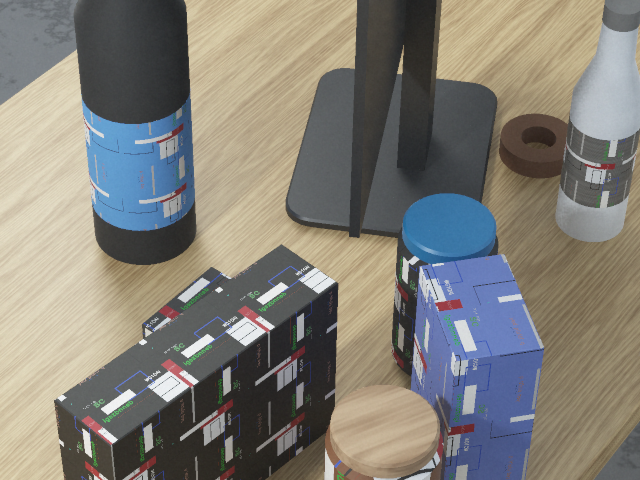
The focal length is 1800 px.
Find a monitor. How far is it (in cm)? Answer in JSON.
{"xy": [409, 149], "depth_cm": 159.1}
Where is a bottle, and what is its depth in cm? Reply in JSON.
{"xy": [603, 132], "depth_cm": 147.2}
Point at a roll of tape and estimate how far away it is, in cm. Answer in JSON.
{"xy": [530, 156], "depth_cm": 160.8}
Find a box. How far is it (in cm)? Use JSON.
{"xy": [213, 384], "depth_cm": 123.2}
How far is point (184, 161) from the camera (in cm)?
147.7
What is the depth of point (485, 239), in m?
1.344
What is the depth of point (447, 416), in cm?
128.4
